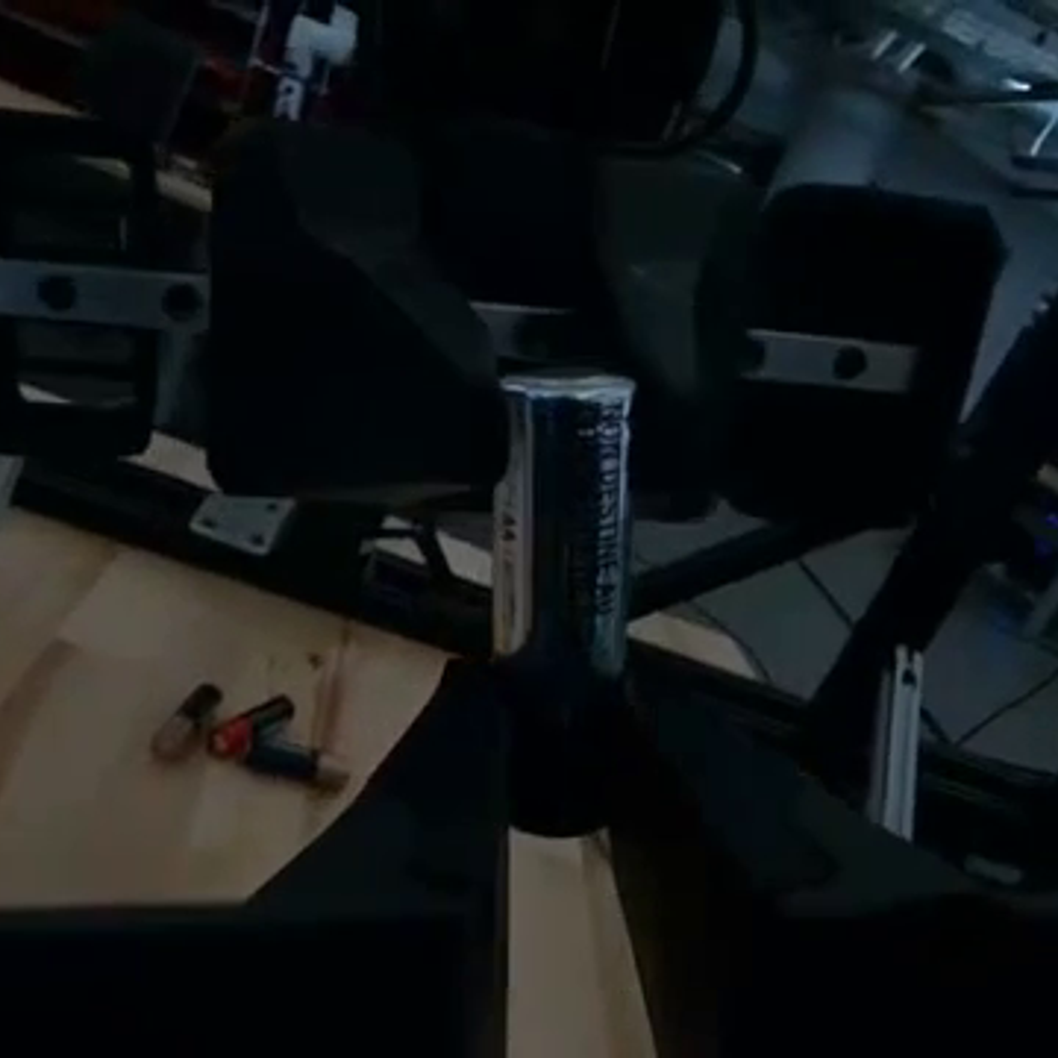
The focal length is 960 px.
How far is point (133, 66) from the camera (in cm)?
308.5
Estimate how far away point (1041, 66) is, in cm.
446.1
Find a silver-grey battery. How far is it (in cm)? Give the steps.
Location: (565, 518)
Edge pixels: (557, 836), (565, 374)
Apparent span = √((565 - 557)² + (836 - 374)²) = 462 px
True span ≈ 4.7 cm
Depth = focal length × true span / apparent span = 960 × 4.7 / 462 = 9.8 cm
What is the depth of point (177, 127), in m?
3.183
